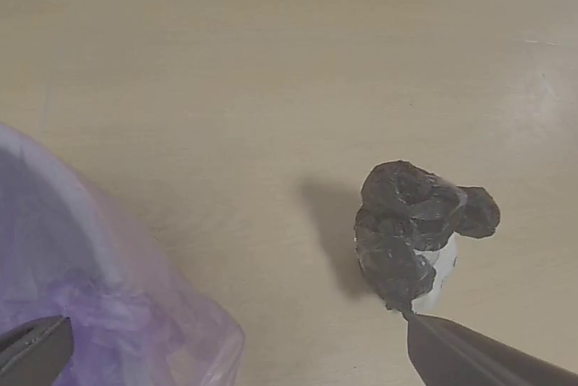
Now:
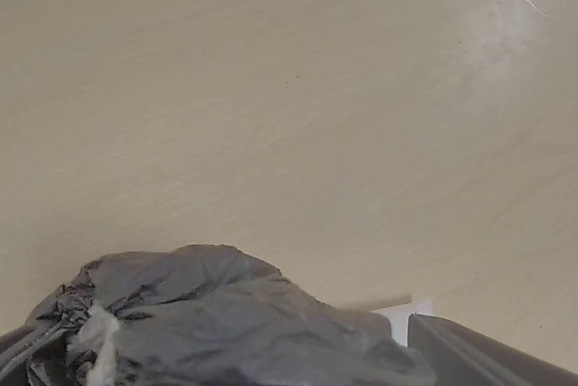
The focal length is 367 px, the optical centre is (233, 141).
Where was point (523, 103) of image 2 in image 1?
[525, 160]
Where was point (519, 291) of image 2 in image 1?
[494, 251]
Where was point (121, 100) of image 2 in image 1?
[310, 84]
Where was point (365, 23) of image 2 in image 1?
[452, 83]
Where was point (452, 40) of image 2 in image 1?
[499, 110]
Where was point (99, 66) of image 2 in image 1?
[295, 56]
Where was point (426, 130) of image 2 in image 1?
[469, 156]
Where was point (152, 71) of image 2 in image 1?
[329, 72]
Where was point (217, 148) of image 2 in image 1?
[364, 130]
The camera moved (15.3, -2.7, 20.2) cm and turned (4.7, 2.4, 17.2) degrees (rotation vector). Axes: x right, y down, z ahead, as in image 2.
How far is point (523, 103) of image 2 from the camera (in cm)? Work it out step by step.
In image 1: (525, 160)
Lens distortion: too large to triangulate
Depth ≈ 26.1 cm
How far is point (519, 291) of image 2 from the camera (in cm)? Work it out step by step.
In image 1: (494, 251)
Lens distortion: too large to triangulate
Depth ≈ 18.4 cm
